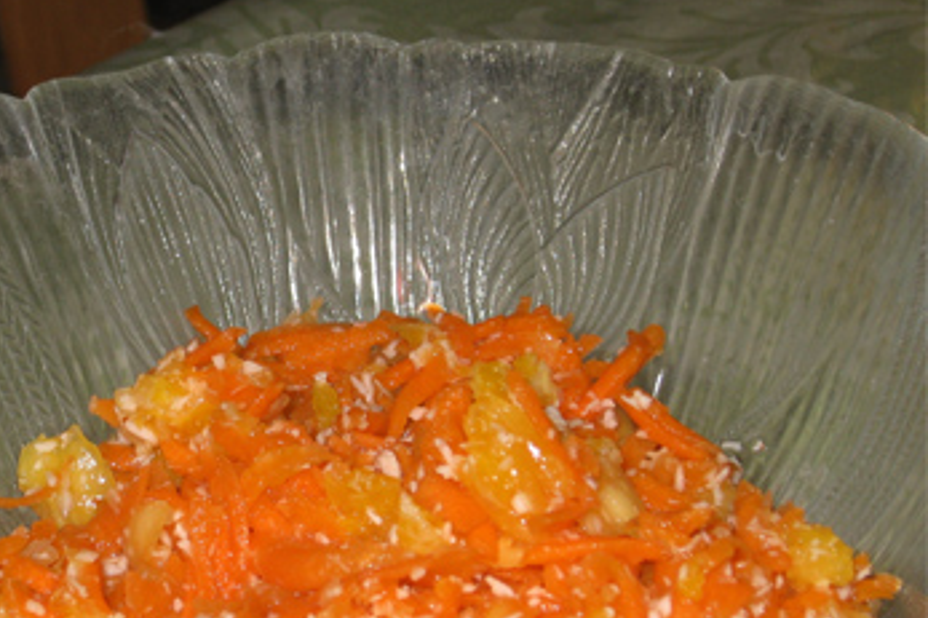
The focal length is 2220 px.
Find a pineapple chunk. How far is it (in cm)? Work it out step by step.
Position in the image: (512, 456)
Endpoints: (477, 365), (533, 517)
Size in pixels = √((533 - 477)² + (517 - 365)²) = 162 px
True size ≈ 2.7 cm
Depth = focal length · true size / size in pixels = 2220 · 2.7 / 162 = 37.0 cm
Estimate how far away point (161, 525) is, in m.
0.375
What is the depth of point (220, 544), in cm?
37.2
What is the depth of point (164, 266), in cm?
45.5
